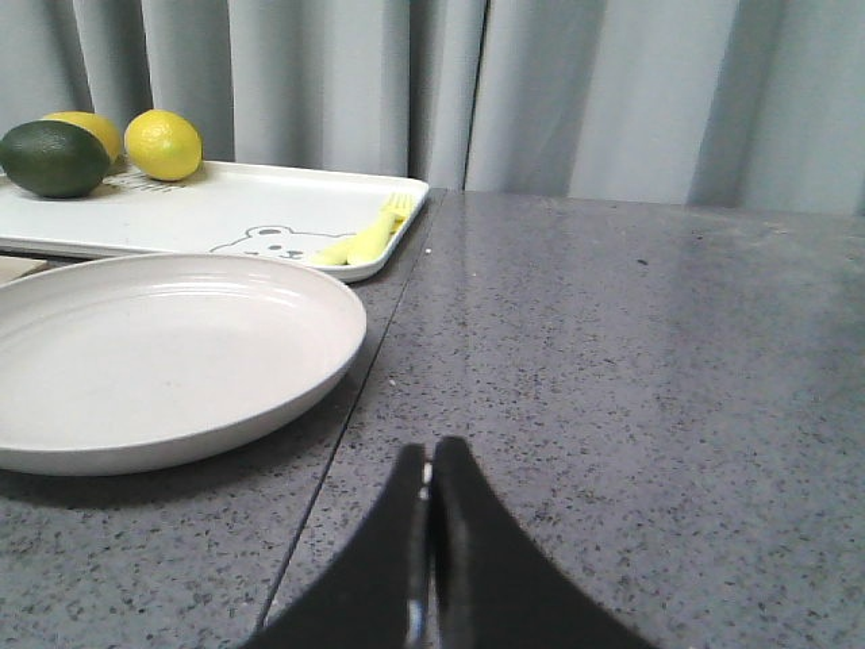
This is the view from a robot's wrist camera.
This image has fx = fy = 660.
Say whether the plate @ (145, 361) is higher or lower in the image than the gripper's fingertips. In the image, the plate @ (145, 361) appears higher than the gripper's fingertips.
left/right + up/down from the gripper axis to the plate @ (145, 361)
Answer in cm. Move 14.4 centimeters left and 6.9 centimeters down.
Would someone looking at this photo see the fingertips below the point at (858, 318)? Yes.
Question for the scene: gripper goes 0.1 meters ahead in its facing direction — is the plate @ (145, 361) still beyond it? yes
